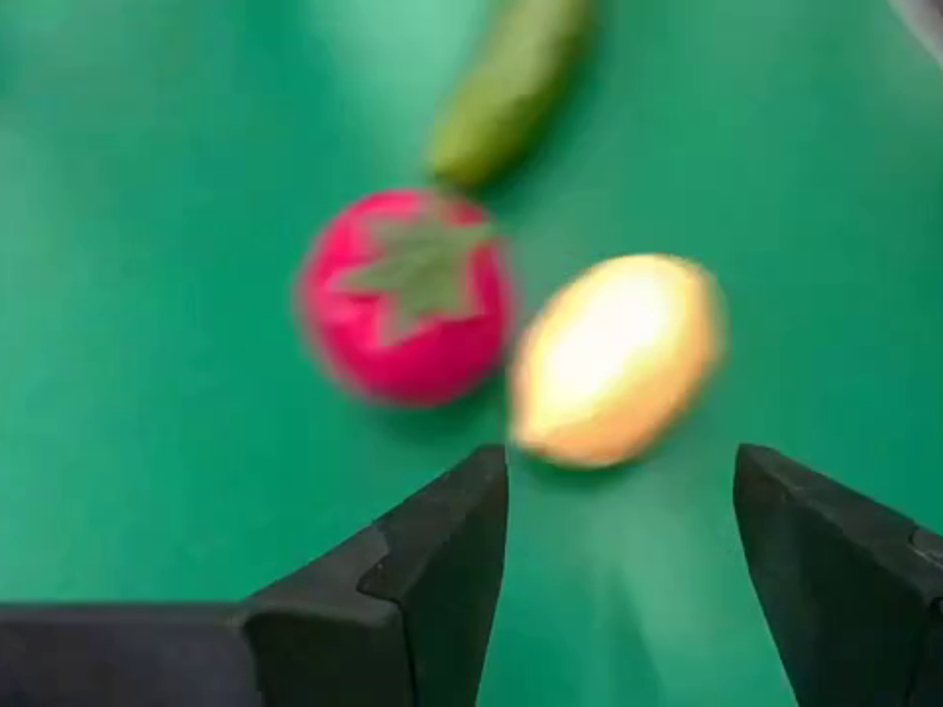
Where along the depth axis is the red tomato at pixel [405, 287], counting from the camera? 18.5 centimeters
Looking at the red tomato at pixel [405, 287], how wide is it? 6.5 centimeters
